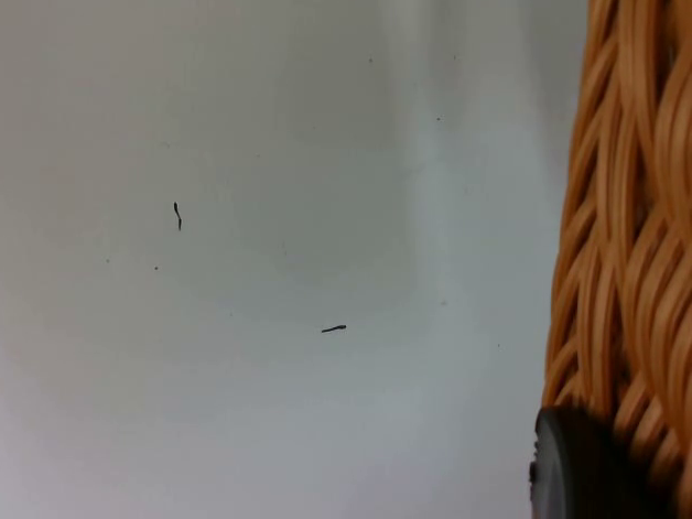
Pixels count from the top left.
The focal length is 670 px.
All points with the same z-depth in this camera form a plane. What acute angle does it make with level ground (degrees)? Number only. 22
